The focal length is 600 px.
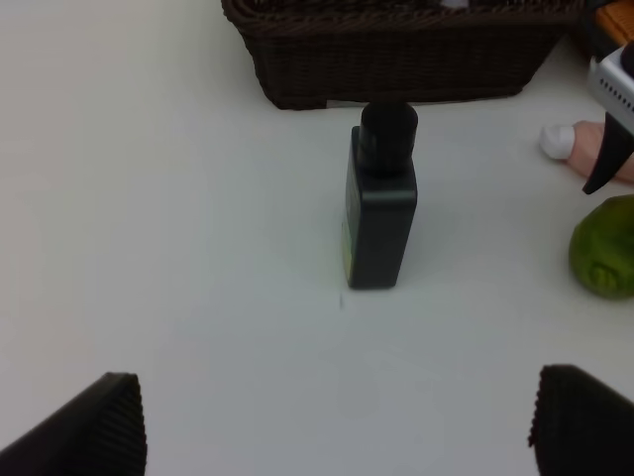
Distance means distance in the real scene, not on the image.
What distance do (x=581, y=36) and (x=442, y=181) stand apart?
237 mm

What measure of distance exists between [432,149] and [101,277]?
28.4 cm

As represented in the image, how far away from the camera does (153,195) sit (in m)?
0.47

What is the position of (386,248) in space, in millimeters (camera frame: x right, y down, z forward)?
(41, 4, 377)

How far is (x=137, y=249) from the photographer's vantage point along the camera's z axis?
0.44 meters

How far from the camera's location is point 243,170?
48.7 cm

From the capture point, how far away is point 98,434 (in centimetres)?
10.1

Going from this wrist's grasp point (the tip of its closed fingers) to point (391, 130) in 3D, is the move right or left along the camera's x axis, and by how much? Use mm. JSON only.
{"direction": "right", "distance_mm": 34}

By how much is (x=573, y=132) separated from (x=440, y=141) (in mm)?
105

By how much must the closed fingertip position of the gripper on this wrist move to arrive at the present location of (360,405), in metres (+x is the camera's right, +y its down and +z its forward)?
(0.020, 0.071, 0.252)

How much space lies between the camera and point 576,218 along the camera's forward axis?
476 mm

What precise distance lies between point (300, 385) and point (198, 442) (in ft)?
0.23

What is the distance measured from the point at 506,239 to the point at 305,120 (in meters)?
0.20

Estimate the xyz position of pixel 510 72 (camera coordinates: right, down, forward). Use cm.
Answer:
(16.4, -14.7, 52.6)

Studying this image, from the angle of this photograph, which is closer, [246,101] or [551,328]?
[551,328]

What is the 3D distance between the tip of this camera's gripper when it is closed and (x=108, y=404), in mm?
45

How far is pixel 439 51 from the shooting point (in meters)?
0.49

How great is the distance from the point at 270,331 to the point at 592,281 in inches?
8.74

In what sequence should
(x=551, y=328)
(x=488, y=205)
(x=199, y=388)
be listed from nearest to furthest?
(x=199, y=388), (x=551, y=328), (x=488, y=205)

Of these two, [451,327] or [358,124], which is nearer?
[451,327]

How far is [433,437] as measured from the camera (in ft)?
1.20

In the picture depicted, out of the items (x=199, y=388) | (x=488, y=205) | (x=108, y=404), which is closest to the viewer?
(x=108, y=404)

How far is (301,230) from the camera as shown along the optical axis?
45.5 centimetres

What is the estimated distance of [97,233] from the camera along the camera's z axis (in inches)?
17.40

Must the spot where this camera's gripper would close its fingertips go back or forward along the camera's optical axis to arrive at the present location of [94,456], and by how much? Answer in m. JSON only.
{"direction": "back", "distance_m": 0.024}

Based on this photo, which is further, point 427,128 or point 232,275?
point 427,128

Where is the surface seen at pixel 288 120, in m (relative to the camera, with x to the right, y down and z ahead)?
(-0.029, -0.106, 0.524)
